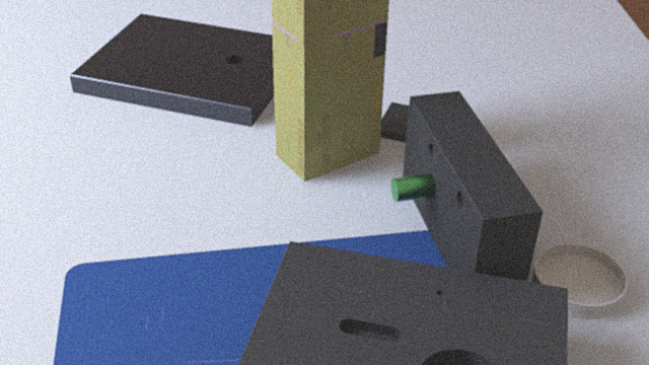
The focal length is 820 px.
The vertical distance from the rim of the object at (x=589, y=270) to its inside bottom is 0.9 cm.
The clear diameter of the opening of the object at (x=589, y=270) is 5.6 cm.
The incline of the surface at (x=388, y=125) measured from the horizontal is 0°.
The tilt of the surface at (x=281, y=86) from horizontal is 90°.
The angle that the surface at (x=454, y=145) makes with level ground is 0°.
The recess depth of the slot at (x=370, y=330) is 0.8 cm.
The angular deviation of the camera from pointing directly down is 53°.
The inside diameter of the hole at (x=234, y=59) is 1.6 cm.
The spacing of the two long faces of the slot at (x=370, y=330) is 1.1 cm.
